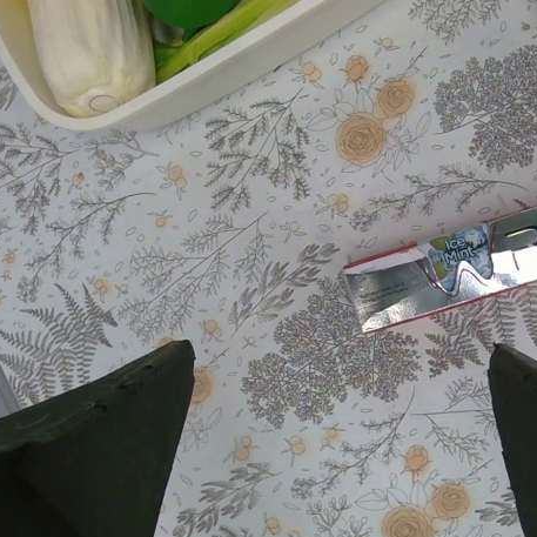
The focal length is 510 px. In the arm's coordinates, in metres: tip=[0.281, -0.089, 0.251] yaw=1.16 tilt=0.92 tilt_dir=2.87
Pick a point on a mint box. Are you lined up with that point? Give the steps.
Mint box: pixel (490, 259)
Where the gripper would land if lowered vertically: (393, 325)
Offset right in the image: about 0.064 m
Offset up in the image: about 0.044 m
Image right, in the arm's axes = (cos(yaw), sin(yaw)) = (cos(1.16), sin(1.16)) = (0.399, 0.917)
Image up, in the arm's axes = (-sin(yaw), cos(yaw)) = (-0.917, 0.399)
Move = offset right * image right + offset up * image up = 0.064 * (0.399, 0.917) + 0.044 * (-0.917, 0.399) = (-0.015, 0.076) m
New position = tip + move = (0.281, -0.089) + (-0.015, 0.076) = (0.266, -0.013) m
Length of the move = sqrt((-0.015)^2 + 0.076^2) = 0.077 m
Lined up (within 0.02 m)? 0.077 >= 0.02, so no
